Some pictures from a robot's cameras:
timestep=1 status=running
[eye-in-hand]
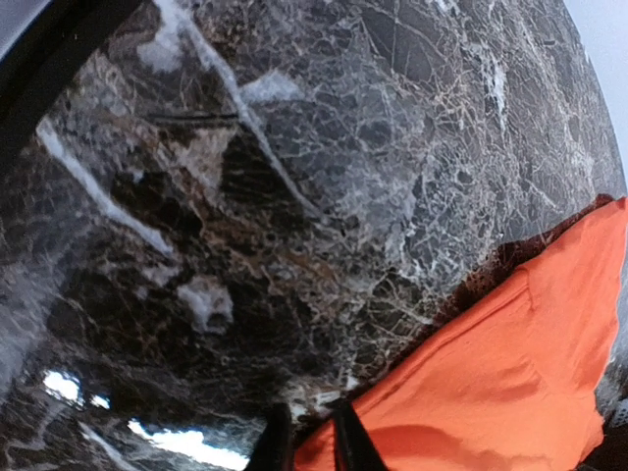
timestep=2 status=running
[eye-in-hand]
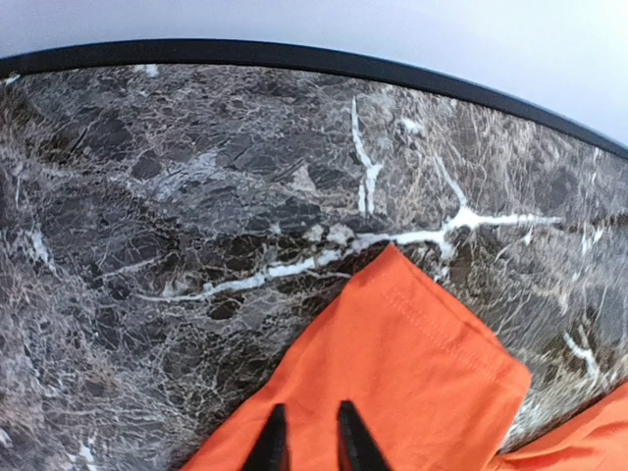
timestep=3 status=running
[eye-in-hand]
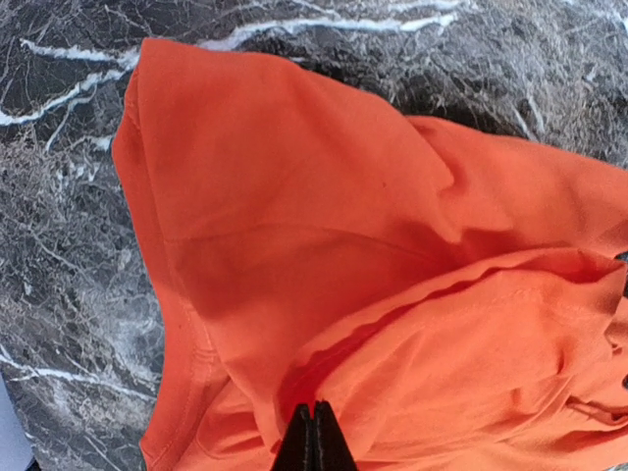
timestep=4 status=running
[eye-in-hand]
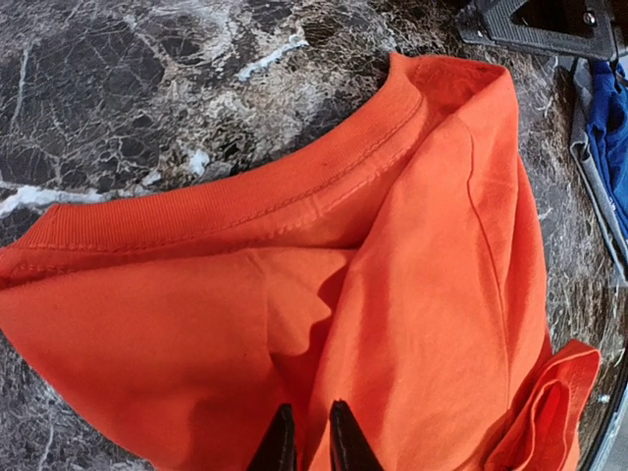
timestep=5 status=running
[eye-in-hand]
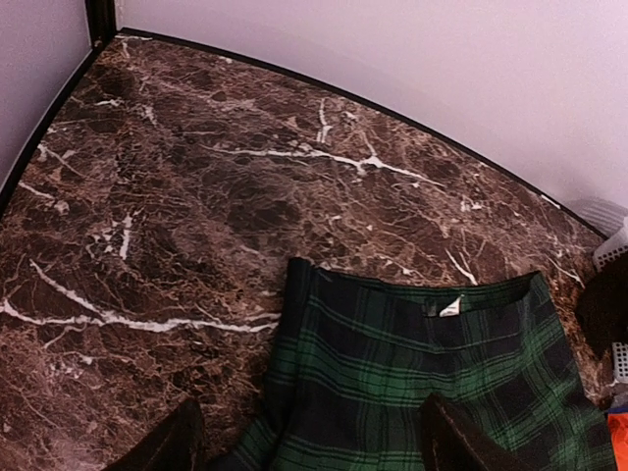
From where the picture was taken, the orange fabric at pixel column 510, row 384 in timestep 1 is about 14.0 cm away.
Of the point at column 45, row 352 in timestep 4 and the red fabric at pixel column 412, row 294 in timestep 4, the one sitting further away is the red fabric at pixel column 412, row 294 in timestep 4.
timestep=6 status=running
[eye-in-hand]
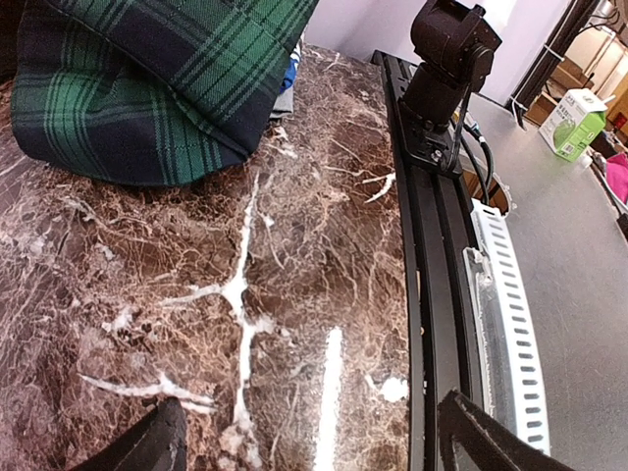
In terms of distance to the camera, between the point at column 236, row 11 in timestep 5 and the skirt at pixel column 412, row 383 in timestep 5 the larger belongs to the point at column 236, row 11 in timestep 5.
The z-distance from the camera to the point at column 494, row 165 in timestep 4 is 14.3 cm.
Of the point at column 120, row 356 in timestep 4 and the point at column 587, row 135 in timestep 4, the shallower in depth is the point at column 120, row 356 in timestep 4.
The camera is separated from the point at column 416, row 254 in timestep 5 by 35.1 cm.
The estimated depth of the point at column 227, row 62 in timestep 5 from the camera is 36.0 cm.
